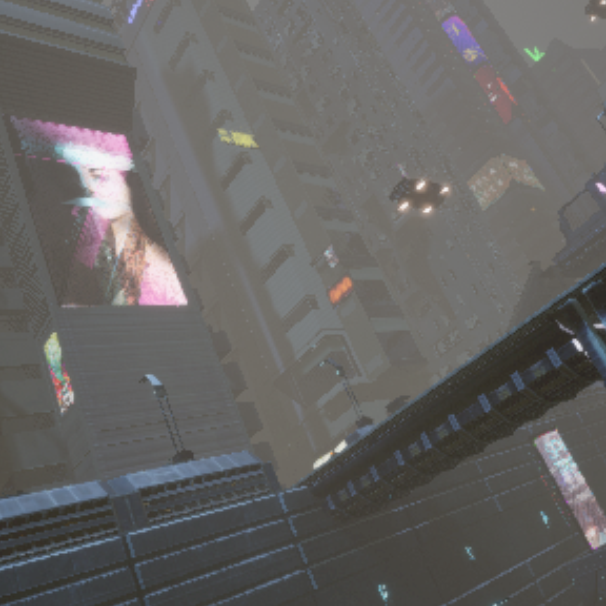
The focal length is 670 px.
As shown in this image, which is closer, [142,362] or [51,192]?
[142,362]

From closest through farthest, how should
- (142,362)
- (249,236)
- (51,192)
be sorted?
(142,362)
(51,192)
(249,236)

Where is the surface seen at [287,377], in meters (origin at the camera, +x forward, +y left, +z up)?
(66.75, 1.33, -7.55)

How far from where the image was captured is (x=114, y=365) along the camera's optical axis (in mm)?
37365

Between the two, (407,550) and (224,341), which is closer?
(407,550)

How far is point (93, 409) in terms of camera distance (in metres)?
35.1

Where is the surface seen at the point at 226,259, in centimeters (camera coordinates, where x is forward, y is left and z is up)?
(7340, 799, 447)

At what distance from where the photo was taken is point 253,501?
23.8 meters

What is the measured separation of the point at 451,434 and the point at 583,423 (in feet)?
75.1

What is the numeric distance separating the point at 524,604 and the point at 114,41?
44.3 metres

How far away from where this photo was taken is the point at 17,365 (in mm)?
37584

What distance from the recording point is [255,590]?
21861 millimetres

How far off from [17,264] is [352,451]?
1004 inches

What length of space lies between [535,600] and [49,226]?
5008 centimetres

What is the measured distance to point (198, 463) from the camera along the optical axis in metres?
24.5

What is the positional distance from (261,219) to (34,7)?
28.3 meters

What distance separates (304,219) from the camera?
68472mm

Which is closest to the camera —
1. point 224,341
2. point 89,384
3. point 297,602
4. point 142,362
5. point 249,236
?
point 297,602

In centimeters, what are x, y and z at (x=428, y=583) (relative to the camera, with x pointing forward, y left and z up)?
(2634, -509, -1132)

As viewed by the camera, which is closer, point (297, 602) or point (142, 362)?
point (297, 602)

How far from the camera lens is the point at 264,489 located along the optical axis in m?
25.1

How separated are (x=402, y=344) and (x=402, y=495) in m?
39.0

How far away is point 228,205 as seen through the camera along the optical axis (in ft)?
240
